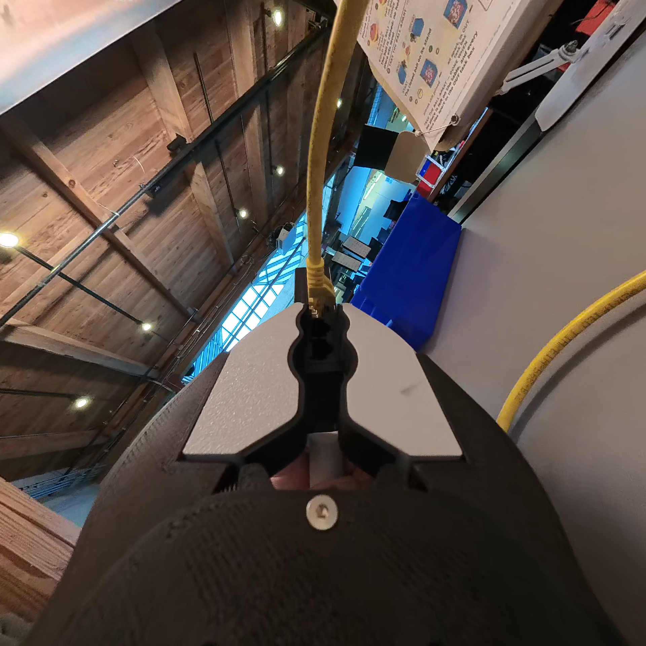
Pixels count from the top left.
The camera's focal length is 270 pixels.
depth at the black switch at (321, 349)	0.126 m
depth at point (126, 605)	0.040 m
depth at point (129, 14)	1.300 m
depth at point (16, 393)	2.989 m
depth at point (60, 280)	2.761 m
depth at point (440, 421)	0.071 m
